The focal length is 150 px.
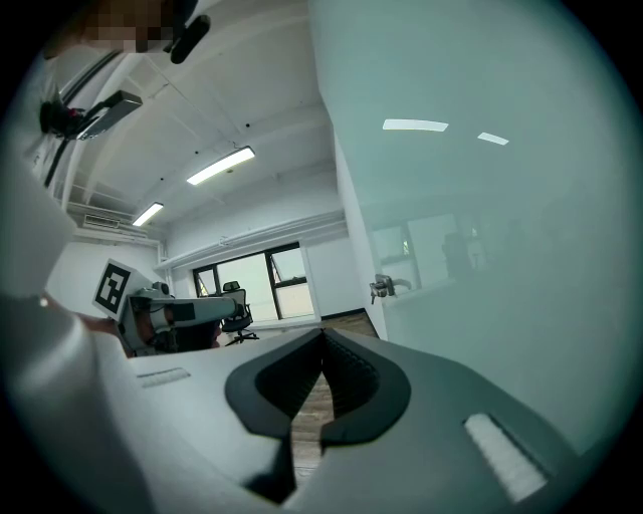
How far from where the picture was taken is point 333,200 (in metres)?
2.829

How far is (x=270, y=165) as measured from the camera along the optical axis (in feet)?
8.380

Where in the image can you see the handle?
(386, 286)

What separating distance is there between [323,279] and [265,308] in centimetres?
150.8

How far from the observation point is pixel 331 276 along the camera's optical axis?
2862mm

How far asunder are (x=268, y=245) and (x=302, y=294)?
4.113 ft

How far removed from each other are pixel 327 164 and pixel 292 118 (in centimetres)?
127.8

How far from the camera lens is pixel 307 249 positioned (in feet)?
9.548

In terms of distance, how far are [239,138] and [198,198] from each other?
6.085ft

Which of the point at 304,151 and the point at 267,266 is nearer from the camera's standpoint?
the point at 304,151

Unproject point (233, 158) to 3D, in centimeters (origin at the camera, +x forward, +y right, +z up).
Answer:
(160.5, -115.3, 123.7)

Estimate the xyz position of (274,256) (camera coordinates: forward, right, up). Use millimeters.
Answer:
(3223, -1052, -57)

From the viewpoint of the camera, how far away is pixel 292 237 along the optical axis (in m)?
2.932

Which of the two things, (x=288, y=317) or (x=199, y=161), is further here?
(x=288, y=317)

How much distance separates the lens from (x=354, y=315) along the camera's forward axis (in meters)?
2.758

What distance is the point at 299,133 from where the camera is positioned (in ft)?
6.577

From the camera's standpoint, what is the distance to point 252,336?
2.416m

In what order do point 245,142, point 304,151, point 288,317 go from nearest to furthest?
point 245,142, point 304,151, point 288,317
